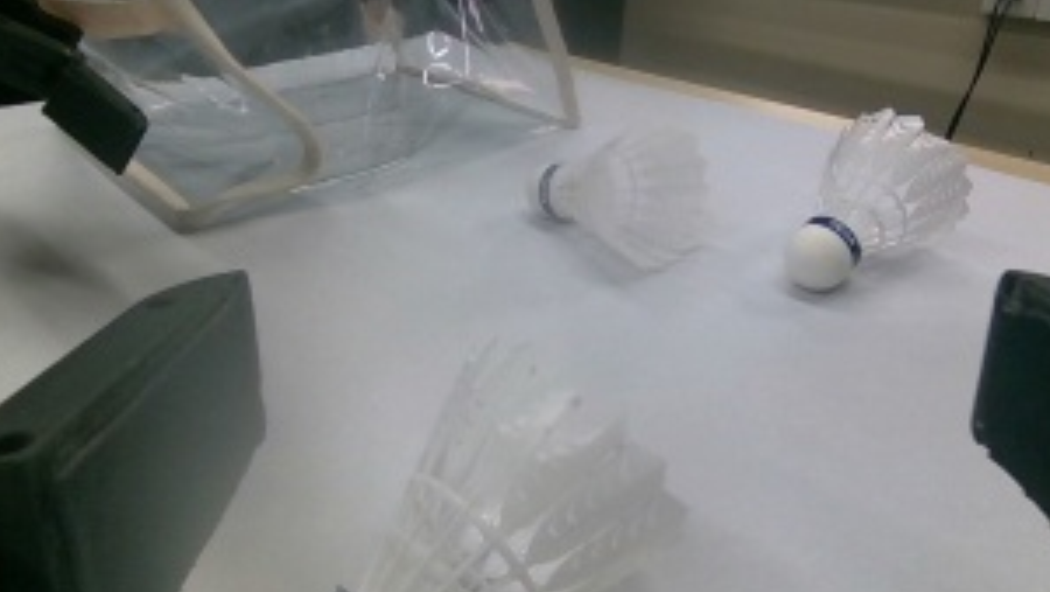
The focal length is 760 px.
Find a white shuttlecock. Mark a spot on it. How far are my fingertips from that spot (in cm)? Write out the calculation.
Where the fingertips would meet: pixel (608, 292), depth ≈ 11.2 cm
White shuttlecock: pixel (897, 187), depth ≈ 30.0 cm
Forward = object depth - fingertip depth = 30.0 - 11.2 = 18.8 cm
Right of the fingertips ≈ 13.0 cm
Down from the fingertips ≈ -3.0 cm
Total distance = √(forward² + right² + down²) = √(18.8² + 13.0² + (-3.0)²) = 23.1 cm
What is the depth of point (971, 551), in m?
0.185
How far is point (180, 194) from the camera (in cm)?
36.6
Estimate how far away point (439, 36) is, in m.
0.452
